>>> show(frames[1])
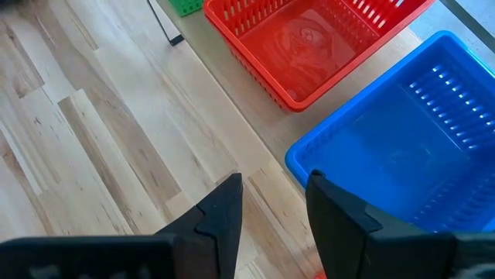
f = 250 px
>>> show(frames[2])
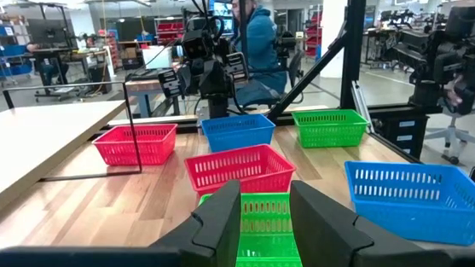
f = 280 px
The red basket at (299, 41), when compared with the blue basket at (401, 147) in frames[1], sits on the left.
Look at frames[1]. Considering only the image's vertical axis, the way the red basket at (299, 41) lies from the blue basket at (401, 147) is up.
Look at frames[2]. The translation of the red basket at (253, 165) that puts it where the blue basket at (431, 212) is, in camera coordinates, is 20 centimetres right, 4 centimetres down and 18 centimetres back.
